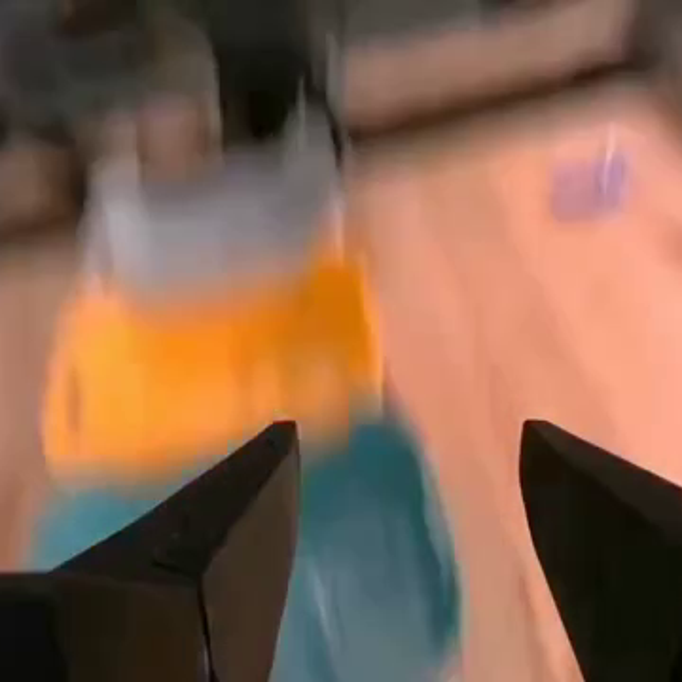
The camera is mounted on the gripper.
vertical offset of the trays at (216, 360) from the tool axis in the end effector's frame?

down 11.9 cm

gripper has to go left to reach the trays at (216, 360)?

yes

